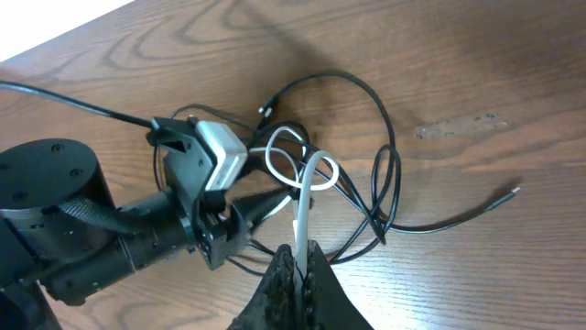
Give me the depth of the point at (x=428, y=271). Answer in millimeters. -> 298
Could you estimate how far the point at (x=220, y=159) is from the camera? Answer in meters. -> 0.219
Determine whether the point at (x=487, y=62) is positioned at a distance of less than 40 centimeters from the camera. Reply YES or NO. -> YES
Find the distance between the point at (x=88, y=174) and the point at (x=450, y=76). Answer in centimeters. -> 33.0
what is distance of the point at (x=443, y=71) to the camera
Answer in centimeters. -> 30.8
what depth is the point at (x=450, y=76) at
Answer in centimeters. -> 30.5
